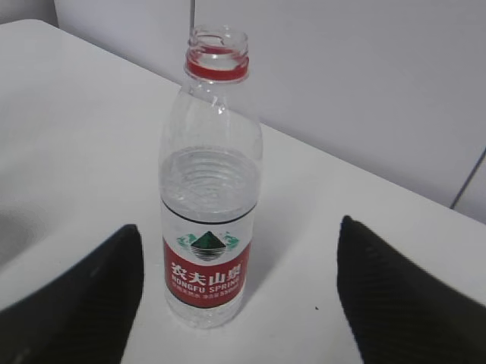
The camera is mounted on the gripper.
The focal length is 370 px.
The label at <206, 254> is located 11 cm from the end effector's fingertips.
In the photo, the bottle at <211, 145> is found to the left of the gripper.
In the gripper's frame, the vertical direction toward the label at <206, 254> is down.
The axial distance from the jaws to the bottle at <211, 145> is 8 cm.
